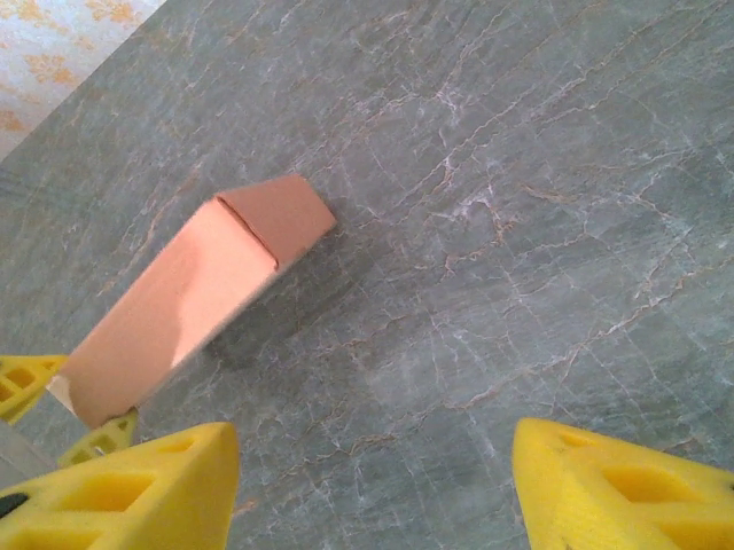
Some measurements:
Compute the depth of the spot at pixel (569, 211) in camera coordinates. Give it in centimeters. 20.9 cm.
Of the spot at pixel (318, 308) and the spot at pixel (203, 96), which has the smaller depth? The spot at pixel (318, 308).
Checking: how far is the spot at pixel (500, 279) from the spot at pixel (203, 96)? Give it in centimeters. 33.2 cm.
Am I right that the spot at pixel (500, 279) is closer to the camera than the spot at pixel (252, 181), or not? (yes/no) Yes.
From this vantage point, how far off is the spot at pixel (312, 492)? Give it in centimeters. 25.7 cm.
What distance separates the spot at pixel (539, 450) from the camera? Give it in centimeters. 7.9 cm.
Give an estimate of the distance between the spot at pixel (318, 308) and the spot at pixel (312, 492). Give it in centimeters. 10.7 cm.
